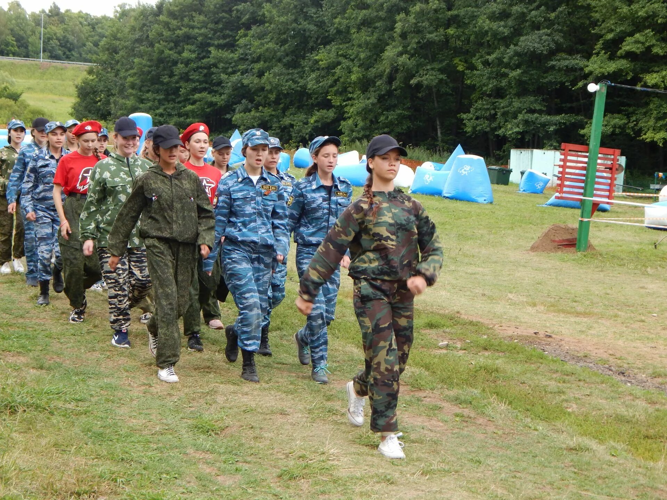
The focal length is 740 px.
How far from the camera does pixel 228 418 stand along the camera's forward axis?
17.0 ft

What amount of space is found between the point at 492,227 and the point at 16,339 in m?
13.9

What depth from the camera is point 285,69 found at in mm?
62500

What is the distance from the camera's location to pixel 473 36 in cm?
4872

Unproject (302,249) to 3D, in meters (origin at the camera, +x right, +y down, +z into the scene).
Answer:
(-0.27, -0.01, 6.50)

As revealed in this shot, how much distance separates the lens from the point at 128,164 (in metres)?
6.98

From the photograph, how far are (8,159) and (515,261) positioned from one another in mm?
8986

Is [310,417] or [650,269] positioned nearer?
[310,417]

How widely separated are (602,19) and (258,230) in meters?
40.8

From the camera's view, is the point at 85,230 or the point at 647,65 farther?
the point at 647,65

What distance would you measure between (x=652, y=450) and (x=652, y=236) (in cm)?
1516

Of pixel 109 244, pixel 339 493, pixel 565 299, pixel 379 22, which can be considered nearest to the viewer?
pixel 339 493

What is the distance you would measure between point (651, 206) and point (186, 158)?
506 inches

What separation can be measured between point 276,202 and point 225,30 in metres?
67.3

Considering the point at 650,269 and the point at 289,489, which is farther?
the point at 650,269

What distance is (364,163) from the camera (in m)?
26.9

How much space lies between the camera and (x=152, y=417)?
509 centimetres

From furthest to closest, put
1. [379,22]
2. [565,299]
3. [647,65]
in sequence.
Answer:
[379,22] > [647,65] > [565,299]

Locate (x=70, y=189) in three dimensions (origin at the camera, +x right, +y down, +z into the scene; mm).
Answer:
(-2790, -642, 7863)

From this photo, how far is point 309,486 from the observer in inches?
160

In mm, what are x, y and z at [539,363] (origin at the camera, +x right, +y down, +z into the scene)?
(2016, 1108, 7273)

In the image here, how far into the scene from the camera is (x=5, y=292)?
31.1ft

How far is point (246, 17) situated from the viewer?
224 ft
